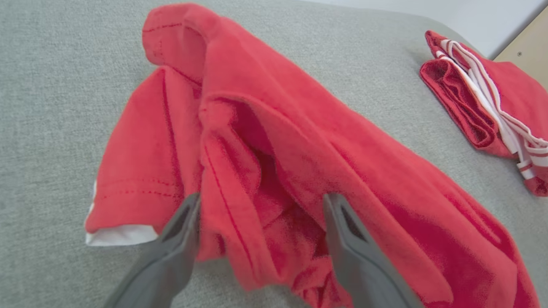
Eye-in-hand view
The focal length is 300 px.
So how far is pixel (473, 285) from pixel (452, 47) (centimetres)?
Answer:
26.9 centimetres
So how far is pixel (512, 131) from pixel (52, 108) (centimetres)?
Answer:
35.5 centimetres
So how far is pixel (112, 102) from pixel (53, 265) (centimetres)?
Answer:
9.0 centimetres
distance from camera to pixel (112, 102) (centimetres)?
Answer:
16.1 centimetres
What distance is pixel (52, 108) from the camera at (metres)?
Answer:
0.146 metres
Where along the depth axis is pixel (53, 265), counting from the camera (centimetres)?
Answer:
10.5 centimetres
